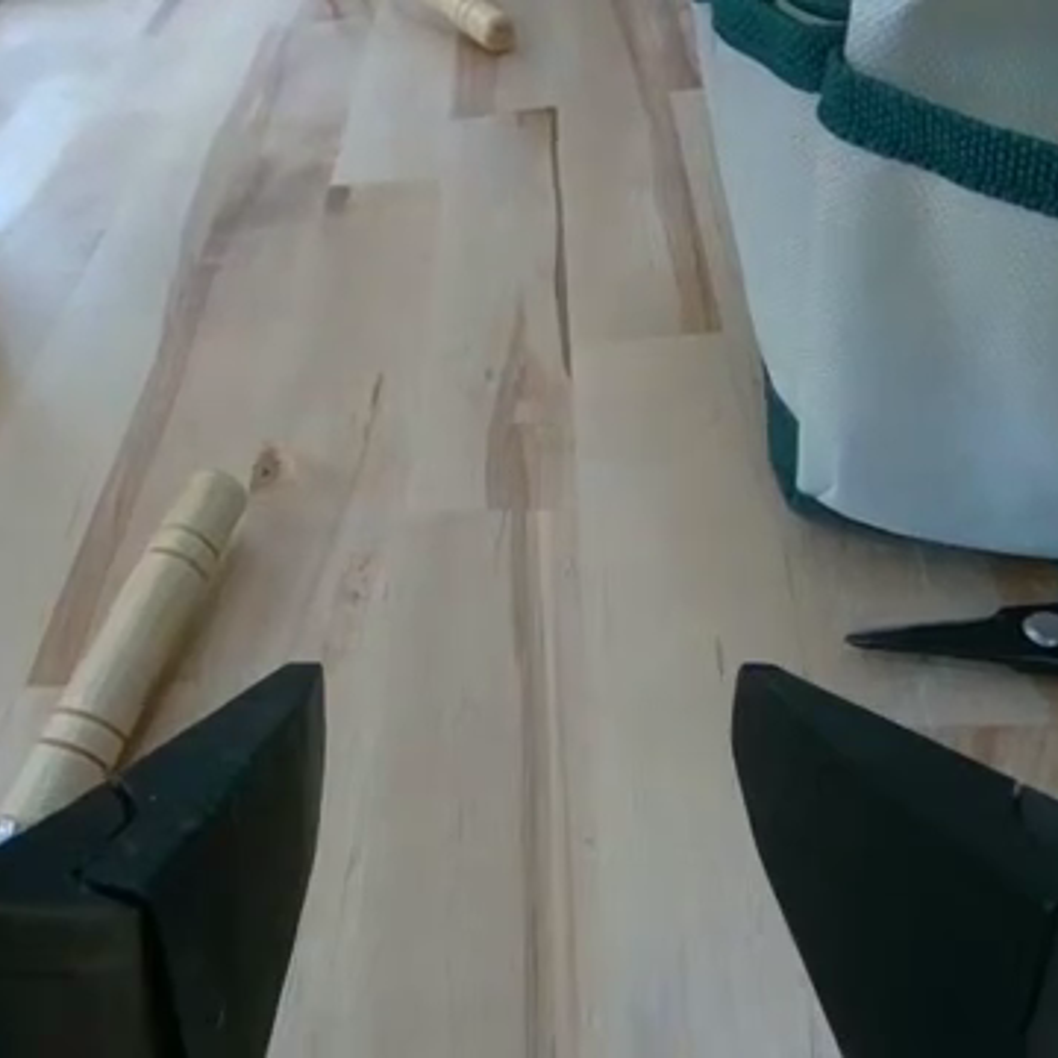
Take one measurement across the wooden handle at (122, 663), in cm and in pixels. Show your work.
True size ≈ 1.6 cm
Endpoints: (90, 646), (154, 681)
Apparent size = √((154 - 90)² + (681 - 646)²) = 73 px
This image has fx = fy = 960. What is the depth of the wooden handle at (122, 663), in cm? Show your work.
Depth = focal length × true size / apparent size = 960 × 1.6 / 73 = 21.0 cm
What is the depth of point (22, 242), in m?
0.372
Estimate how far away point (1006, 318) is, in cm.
14.8
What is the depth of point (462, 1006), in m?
0.163
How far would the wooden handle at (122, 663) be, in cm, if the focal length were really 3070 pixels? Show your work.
Depth = focal length × true size / apparent size = 3070 × 1.6 / 73 = 67.3 cm
